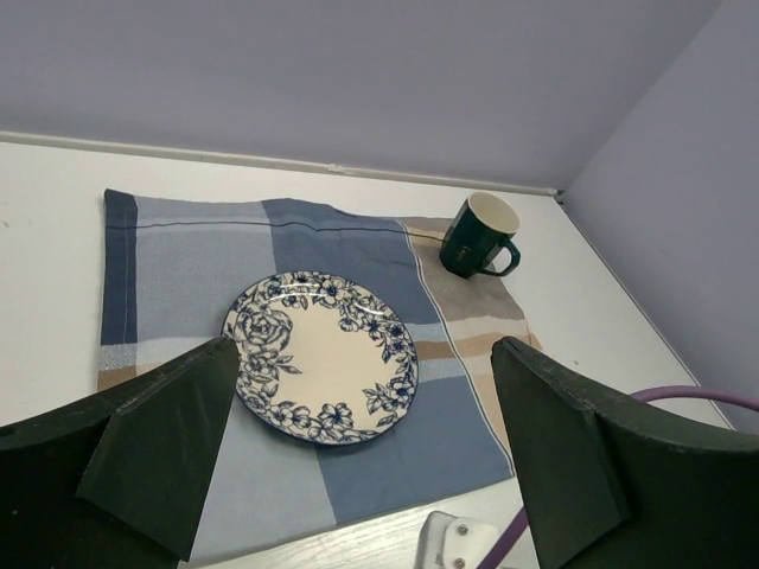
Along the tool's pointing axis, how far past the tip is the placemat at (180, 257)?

Around 27.5 cm forward.

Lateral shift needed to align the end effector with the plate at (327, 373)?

Around 5.2 cm left.

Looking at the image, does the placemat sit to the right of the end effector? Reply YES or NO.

NO.

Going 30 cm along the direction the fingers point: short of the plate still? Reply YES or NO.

NO.

